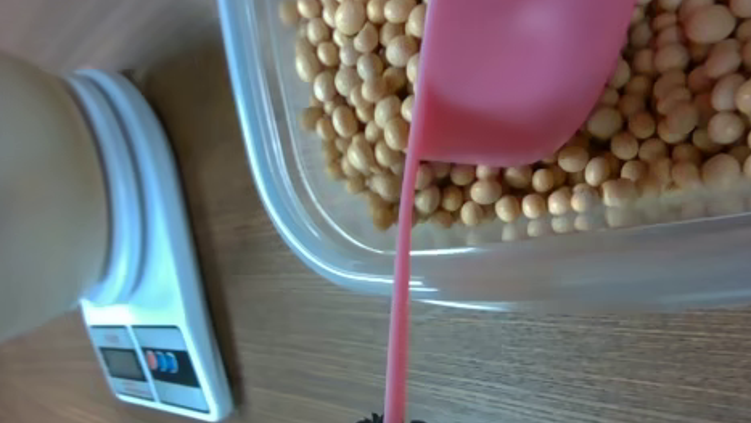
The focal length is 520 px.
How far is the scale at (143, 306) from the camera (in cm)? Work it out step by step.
True size ≈ 21.2 cm
Edge pixels: (87, 70), (170, 413)
Size in pixels = √((170 - 87)² + (413 - 70)²) = 353 px
Distance = focal length · true size / size in pixels = 520 · 21.2 / 353 = 31.2 cm
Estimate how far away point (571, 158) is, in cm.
11.9
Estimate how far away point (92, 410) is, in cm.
47.8
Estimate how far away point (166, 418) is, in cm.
37.5
